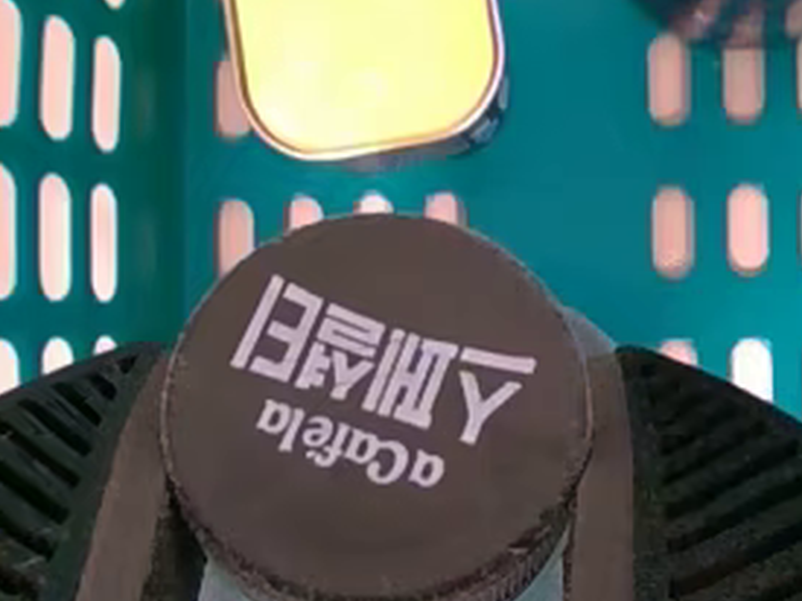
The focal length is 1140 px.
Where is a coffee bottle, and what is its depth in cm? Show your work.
Position in the image: (377, 427)
Edge pixels: (182, 510), (570, 510)
Apparent size = 570 - 182 = 388 px
Actual size: about 3.4 cm
Distance from the camera = focal length * actual size / apparent size = 1140 * 3.4 / 388 = 10.0 cm
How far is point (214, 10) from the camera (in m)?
0.28
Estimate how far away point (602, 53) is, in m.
0.28
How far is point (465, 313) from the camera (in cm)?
10.9
